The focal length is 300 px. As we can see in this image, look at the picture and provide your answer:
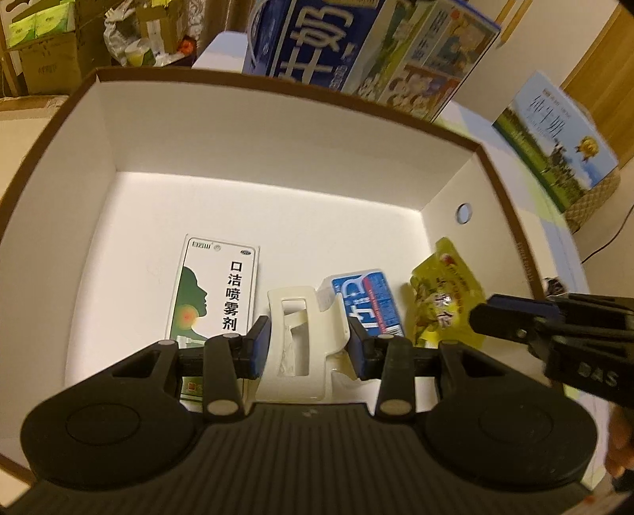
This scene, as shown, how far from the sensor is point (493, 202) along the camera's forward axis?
22.2cm

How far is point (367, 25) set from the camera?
22.6 centimetres

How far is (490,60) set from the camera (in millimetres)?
737

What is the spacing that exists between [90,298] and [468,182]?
1.145 feet

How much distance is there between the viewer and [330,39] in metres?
0.234

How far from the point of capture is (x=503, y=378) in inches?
2.43

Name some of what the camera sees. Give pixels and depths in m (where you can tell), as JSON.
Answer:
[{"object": "green spray carton", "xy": [216, 285], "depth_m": 0.190}, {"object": "white hair clip", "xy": [295, 336]}, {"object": "blue packet", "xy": [371, 297], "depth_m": 0.220}, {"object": "open white box", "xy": [277, 130], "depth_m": 0.221}]

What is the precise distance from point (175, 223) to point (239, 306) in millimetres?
103

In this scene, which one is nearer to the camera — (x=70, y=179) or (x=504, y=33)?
(x=70, y=179)

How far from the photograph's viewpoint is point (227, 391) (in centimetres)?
6.6

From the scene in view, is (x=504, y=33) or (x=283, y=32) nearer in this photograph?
(x=283, y=32)

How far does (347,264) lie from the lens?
0.267 meters

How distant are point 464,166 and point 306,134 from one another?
0.160 metres

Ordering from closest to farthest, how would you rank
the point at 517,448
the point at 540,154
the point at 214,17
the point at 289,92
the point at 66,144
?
1. the point at 517,448
2. the point at 66,144
3. the point at 289,92
4. the point at 540,154
5. the point at 214,17

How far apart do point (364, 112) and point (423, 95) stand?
20.4cm

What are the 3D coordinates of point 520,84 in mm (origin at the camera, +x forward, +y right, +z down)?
(611, 630, -499)

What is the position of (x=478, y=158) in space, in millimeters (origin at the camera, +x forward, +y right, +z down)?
(239, 160, -88)

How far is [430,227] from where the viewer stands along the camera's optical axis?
1.018ft
